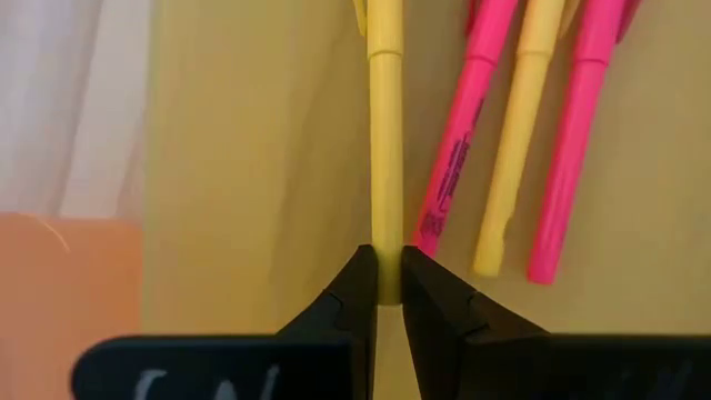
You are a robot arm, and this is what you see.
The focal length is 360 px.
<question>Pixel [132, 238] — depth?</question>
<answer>5.6 inches</answer>
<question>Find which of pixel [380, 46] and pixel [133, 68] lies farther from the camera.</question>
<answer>pixel [133, 68]</answer>
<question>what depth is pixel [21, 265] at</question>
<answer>5.7 inches</answer>
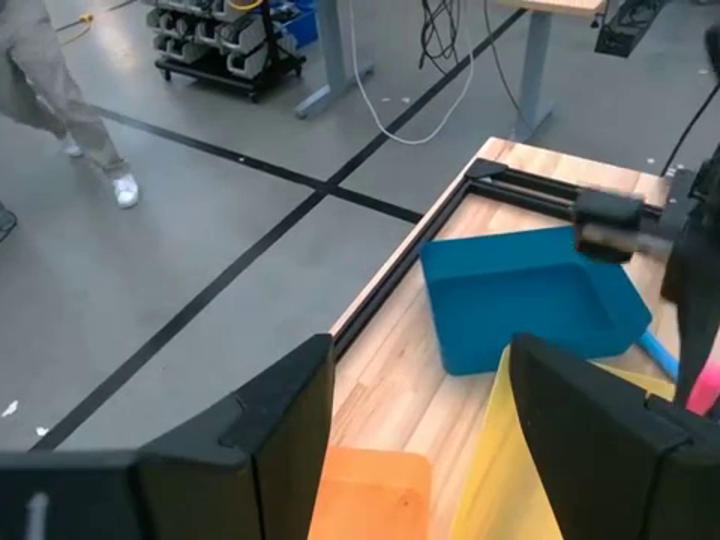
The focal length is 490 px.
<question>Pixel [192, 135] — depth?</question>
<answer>114.8 inches</answer>
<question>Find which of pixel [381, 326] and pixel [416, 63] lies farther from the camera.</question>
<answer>pixel [416, 63]</answer>
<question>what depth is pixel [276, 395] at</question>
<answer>3.0 inches</answer>
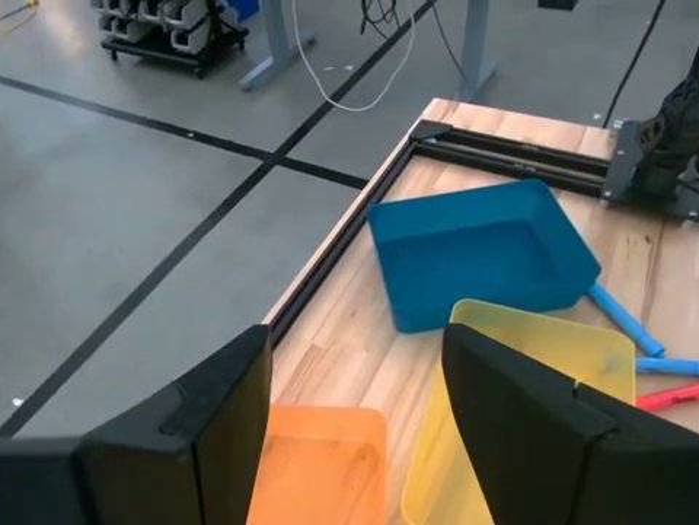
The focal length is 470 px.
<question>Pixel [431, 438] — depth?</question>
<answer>20.4 inches</answer>
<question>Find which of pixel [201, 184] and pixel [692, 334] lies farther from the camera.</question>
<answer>pixel [201, 184]</answer>
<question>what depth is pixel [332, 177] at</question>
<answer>87.5 inches</answer>
